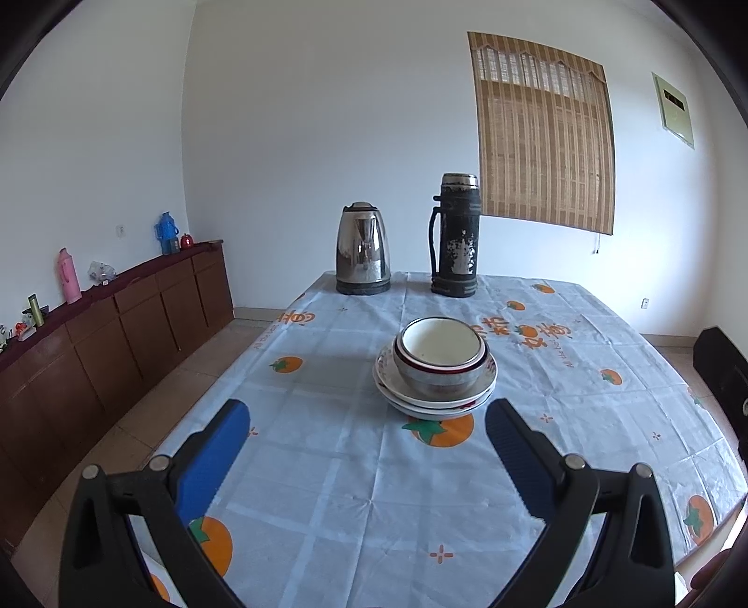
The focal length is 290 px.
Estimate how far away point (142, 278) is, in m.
1.498
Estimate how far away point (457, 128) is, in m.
1.575
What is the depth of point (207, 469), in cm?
7.2
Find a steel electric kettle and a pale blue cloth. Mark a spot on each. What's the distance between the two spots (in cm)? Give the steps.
Steel electric kettle: pixel (362, 249), depth ≈ 75.8 cm
Pale blue cloth: pixel (327, 467), depth ≈ 29.7 cm
Gap across the image ≈ 36.1 cm
Depth gap = 75.8 - 29.7 = 46.1 cm
Straight-line distance = sqrt(gap across the image^2 + depth gap^2) = sqrt(36.1^2 + 46.1^2) = 58.6 cm
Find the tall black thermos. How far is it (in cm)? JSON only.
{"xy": [456, 236], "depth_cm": 69.1}
